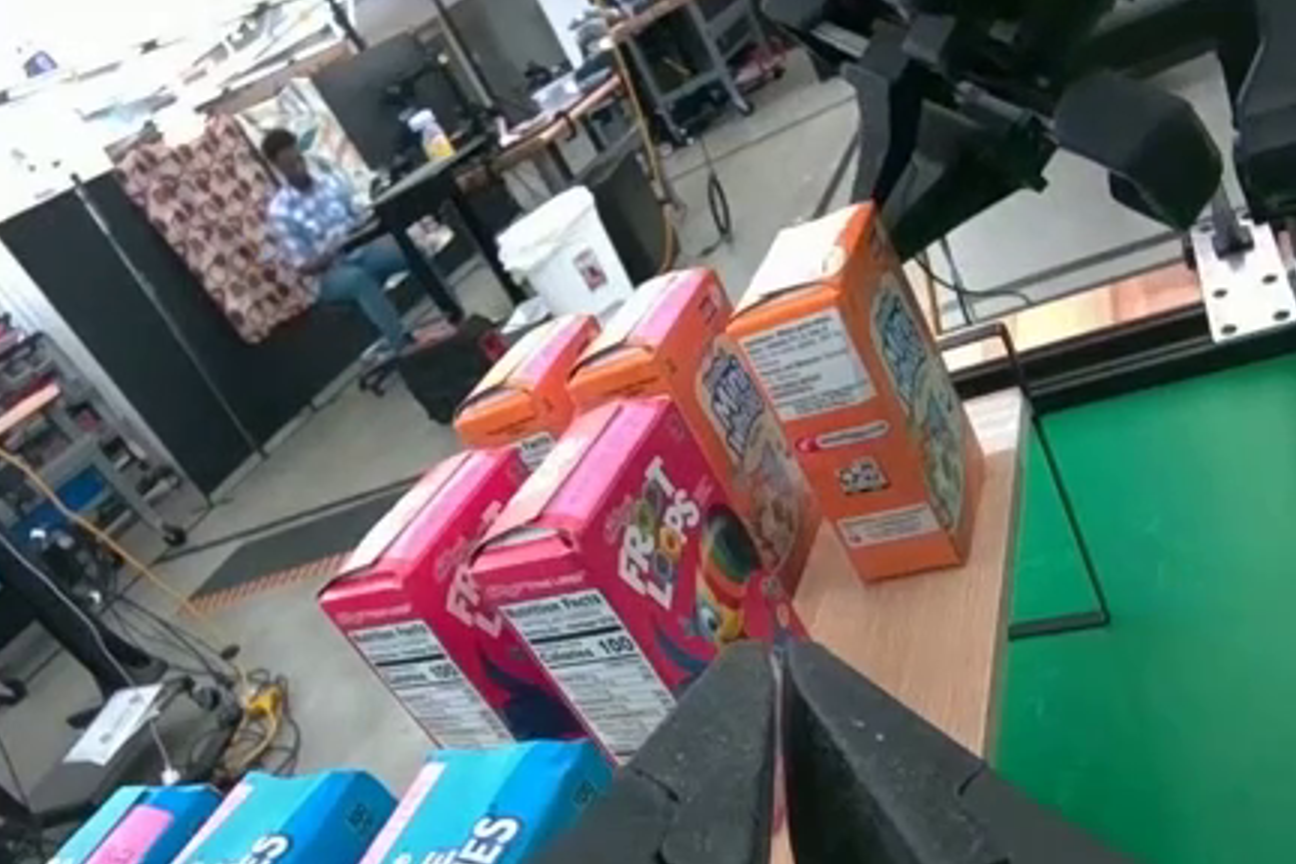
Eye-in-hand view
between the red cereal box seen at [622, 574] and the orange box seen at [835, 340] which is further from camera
The orange box.

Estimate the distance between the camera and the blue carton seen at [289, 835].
19.5 cm.

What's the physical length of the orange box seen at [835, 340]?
13.3 cm.

